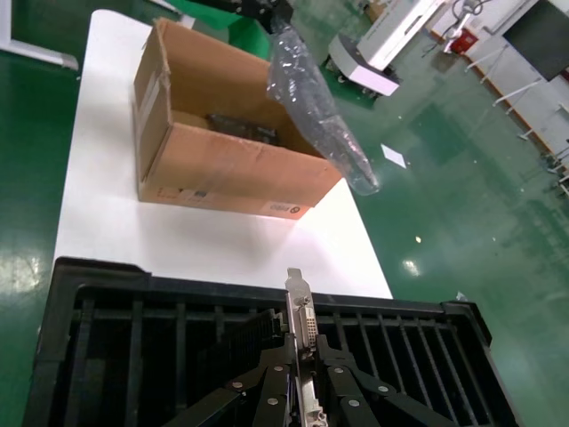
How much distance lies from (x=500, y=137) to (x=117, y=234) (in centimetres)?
621.8

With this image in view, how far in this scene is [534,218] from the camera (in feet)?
13.420

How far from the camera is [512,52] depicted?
6309 mm

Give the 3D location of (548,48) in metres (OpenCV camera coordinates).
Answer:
(4.420, -2.826, 5.818)

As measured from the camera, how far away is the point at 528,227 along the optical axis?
148.62 inches

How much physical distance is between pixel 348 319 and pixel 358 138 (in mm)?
2430

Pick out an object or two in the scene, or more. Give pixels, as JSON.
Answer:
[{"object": "graphics card", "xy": [302, 330]}]

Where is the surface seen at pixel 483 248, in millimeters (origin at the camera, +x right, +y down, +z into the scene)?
(1606, 268, 2823)

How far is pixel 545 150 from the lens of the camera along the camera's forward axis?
6.195m

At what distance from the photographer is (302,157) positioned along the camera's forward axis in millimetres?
533

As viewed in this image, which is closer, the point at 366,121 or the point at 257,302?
the point at 257,302

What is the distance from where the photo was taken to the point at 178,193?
0.534 meters

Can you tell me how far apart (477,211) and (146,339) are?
3472 millimetres

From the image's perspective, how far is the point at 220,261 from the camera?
54.3 cm

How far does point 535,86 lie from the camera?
20.164 feet

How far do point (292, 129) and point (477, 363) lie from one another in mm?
542

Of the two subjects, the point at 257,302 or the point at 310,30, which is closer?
the point at 257,302

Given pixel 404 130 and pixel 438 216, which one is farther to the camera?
pixel 404 130
